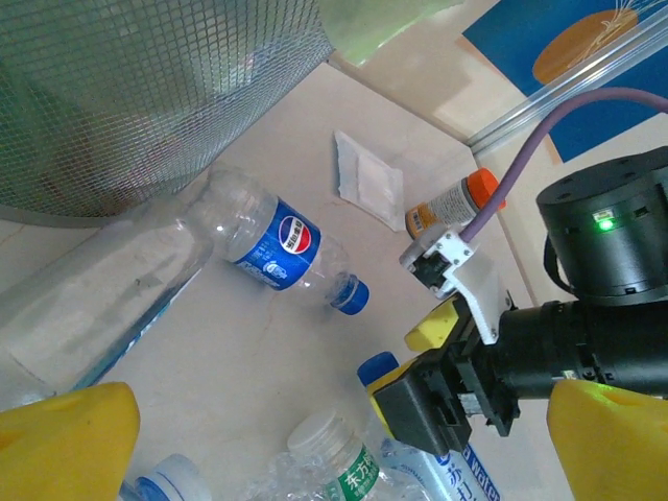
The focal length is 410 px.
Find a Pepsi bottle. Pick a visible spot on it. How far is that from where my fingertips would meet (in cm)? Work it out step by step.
Where the fingertips would meet: pixel (341, 402), depth ~ 9.4 cm
Pepsi bottle: pixel (261, 234), depth ~ 26.6 cm
Ahead = object depth - fingertip depth = 26.6 - 9.4 = 17.2 cm
Right of the fingertips ~ -4.9 cm
Down from the fingertips ~ -4.5 cm
Straight-line distance = sqrt(ahead**2 + right**2 + down**2) = sqrt(17.2**2 + (-4.9)**2 + (-4.5)**2) = 18.4 cm
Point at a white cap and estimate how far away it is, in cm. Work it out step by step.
Pixel: (174, 480)
Opposite edges: (139, 477), (200, 477)
Apparent size = 200 - 139 = 61 px
Physical size ~ 2.7 cm
Depth = focal length * physical size / apparent size = 410 * 2.7 / 61 = 18.1 cm
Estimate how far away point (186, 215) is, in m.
0.236
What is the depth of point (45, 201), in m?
0.205
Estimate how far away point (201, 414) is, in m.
0.243
